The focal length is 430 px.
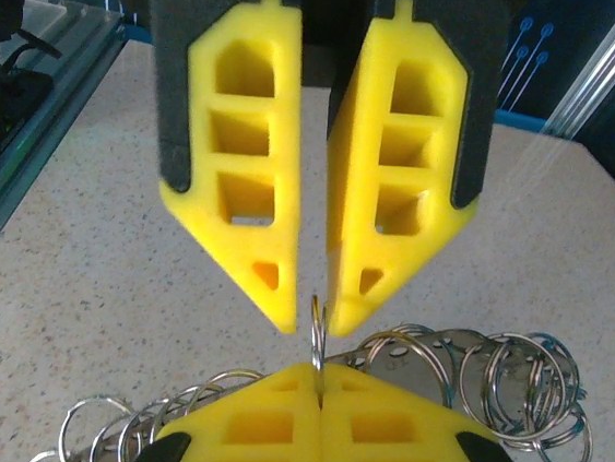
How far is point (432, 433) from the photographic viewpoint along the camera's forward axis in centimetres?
6.3

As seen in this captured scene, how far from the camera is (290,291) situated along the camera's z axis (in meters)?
0.082

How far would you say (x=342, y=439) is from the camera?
0.062m

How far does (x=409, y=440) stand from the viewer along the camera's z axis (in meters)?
0.070

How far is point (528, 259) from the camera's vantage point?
0.427 m

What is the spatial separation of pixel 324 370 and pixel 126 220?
28.6 centimetres

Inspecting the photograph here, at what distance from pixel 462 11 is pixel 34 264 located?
30.0 centimetres

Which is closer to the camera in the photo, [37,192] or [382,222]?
[382,222]

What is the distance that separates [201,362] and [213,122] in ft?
0.718

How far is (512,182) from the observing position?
535 millimetres

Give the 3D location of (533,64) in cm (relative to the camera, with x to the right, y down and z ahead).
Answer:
(36.8, -27.0, 68.0)

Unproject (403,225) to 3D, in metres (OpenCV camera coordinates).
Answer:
(0.021, -0.001, 0.091)

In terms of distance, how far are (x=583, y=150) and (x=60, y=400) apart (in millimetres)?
765

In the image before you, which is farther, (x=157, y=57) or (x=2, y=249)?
(x=2, y=249)

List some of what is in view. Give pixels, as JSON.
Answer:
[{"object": "thin silver keyring", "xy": [316, 335]}]

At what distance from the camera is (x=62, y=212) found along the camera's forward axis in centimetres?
32.0

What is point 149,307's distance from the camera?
282mm
